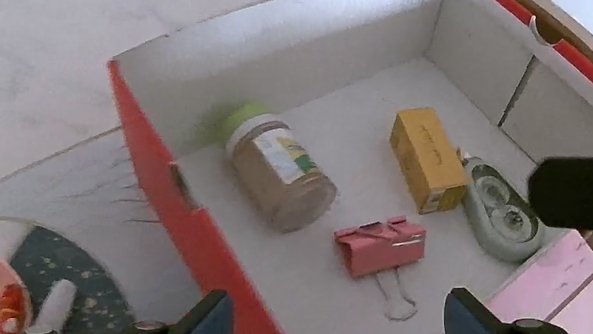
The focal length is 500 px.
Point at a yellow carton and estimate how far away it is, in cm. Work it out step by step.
Position in the image: (427, 159)
Edge pixels: (408, 109), (449, 209)
Span in pixels = √((449 - 408)² + (209 - 109)²) = 108 px
Real span ≈ 7.8 cm
Distance from the camera = focal length × real span / span in pixels = 500 × 7.8 / 108 = 36.1 cm
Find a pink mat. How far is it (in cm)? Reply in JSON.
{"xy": [579, 292], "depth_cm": 33.2}
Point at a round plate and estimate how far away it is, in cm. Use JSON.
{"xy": [57, 264], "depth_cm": 28.9}
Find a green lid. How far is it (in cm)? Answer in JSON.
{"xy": [244, 116], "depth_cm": 32.0}
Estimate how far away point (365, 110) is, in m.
0.404
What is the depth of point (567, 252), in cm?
35.2
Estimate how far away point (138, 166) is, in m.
0.303
